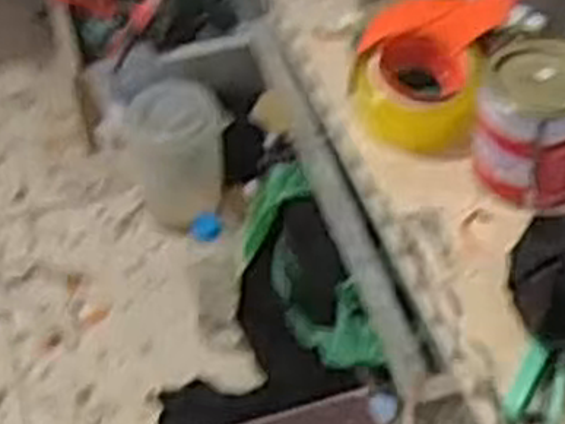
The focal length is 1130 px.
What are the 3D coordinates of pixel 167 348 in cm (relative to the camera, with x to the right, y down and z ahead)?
(-15.3, 18.2, 152.7)

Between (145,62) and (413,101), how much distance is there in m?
0.732

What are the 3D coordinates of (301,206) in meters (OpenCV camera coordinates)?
(0.025, -0.007, 1.478)

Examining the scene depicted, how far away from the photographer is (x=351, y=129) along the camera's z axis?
1.045m

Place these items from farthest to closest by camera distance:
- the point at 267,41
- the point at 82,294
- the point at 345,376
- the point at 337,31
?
the point at 82,294, the point at 345,376, the point at 267,41, the point at 337,31

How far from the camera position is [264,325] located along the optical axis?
1.516 meters

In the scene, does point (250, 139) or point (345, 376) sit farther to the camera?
point (250, 139)

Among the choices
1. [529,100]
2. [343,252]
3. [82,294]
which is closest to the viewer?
[529,100]

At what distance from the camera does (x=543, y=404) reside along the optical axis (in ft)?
2.638

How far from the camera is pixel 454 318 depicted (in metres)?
0.886

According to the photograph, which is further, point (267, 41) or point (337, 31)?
point (267, 41)

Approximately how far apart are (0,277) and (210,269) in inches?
12.53

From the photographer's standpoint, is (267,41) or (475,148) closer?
(475,148)

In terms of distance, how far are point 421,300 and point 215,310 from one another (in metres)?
0.609

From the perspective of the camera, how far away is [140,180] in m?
1.716

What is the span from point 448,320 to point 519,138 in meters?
0.157

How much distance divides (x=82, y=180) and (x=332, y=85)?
789mm

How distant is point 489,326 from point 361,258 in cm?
15.7

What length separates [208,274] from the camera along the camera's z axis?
1557 mm

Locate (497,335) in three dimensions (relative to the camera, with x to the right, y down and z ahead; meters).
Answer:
(0.167, 0.096, 0.873)

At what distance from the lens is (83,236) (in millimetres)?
1737

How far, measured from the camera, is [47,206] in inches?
70.81

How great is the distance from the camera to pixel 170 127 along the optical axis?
5.451 feet
